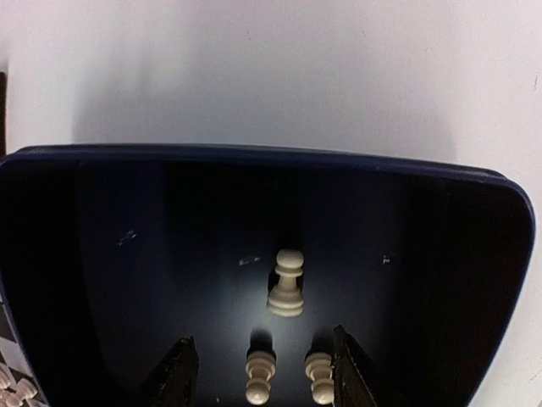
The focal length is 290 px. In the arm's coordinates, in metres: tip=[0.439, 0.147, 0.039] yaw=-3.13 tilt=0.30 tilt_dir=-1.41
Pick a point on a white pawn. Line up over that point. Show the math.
White pawn: at (284, 298)
Spot straight below the gripper: (266, 311)
Offset right in the picture ≈ 0.008 m
Offset up in the picture ≈ 0.008 m
Picture right, in the arm's axes = (cos(yaw), sin(yaw)) = (cos(-3.13), sin(-3.13)) = (-1.000, -0.012)
Picture up, in the arm's axes = (-sin(yaw), cos(yaw)) = (0.012, -1.000)
Move = offset right × picture right + offset up × picture up = 0.008 × (-1.000, -0.012) + 0.008 × (0.012, -1.000) = (-0.008, -0.008) m
Target = tip + move = (0.439, 0.147) + (-0.008, -0.008) = (0.431, 0.139) m
Length of the move = √((-0.008)² + (-0.008)²) = 0.011 m
Lined up before moving (within 0.02 m)? 0.011 < 0.02, so yes
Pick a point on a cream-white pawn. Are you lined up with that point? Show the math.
Cream-white pawn: at (318, 372)
Spot straight below the gripper: (266, 311)
Offset right in the picture ≈ 0.026 m
Offset up in the picture ≈ -0.038 m
Picture right, in the arm's axes = (cos(yaw), sin(yaw)) = (cos(-3.13), sin(-3.13)) = (-1.000, -0.012)
Picture up, in the arm's axes = (-sin(yaw), cos(yaw)) = (0.012, -1.000)
Move = offset right × picture right + offset up × picture up = 0.026 × (-1.000, -0.012) + (-0.038) × (0.012, -1.000) = (-0.026, 0.038) m
Target = tip + move = (0.439, 0.147) + (-0.026, 0.038) = (0.413, 0.185) m
Length of the move = √((-0.026)² + 0.038²) = 0.046 m
Lined up (within 0.02 m)? 0.046 ≥ 0.02, so no
